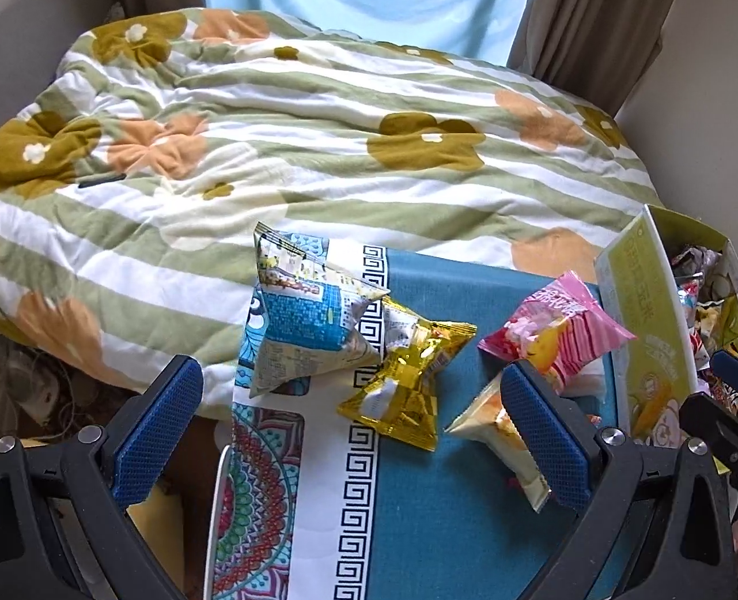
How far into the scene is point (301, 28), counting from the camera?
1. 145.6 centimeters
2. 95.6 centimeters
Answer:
2
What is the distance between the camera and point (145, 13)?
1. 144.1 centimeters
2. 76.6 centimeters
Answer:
2
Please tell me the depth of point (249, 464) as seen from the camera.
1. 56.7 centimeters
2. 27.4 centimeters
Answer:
2
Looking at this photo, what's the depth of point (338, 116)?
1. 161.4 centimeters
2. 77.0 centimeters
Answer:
2
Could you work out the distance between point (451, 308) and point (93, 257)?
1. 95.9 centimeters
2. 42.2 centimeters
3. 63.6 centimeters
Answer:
3
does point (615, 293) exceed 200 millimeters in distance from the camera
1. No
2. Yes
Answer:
2
